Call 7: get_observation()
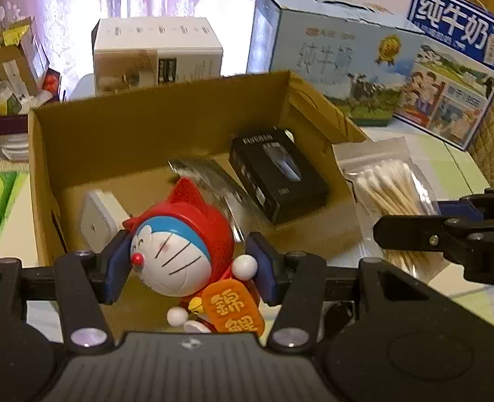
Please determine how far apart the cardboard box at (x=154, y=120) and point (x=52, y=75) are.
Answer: 31.5 inches.
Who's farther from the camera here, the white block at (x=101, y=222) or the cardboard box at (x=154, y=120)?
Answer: The cardboard box.
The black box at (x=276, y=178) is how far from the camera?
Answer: 16.3 inches.
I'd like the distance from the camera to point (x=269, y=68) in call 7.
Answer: 18.8 inches.
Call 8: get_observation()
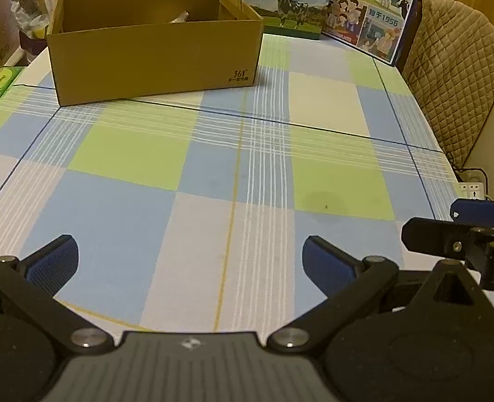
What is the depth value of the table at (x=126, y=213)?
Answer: 14.9 inches.
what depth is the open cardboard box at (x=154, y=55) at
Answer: 18.4 inches.
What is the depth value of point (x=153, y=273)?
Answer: 13.4 inches.
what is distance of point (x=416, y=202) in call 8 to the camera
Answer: 18.4 inches.
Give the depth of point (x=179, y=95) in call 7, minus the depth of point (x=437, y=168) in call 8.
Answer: -6.0 inches.
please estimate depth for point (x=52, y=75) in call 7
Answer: 36.4 inches.
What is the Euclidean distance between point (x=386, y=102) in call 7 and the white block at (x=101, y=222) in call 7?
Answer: 20.3 inches.
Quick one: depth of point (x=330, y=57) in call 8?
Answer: 28.9 inches.
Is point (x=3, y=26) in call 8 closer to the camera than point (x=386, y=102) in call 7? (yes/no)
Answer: No.
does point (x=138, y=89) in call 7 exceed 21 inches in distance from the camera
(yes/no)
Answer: No.
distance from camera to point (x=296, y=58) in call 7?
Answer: 18.5 inches.
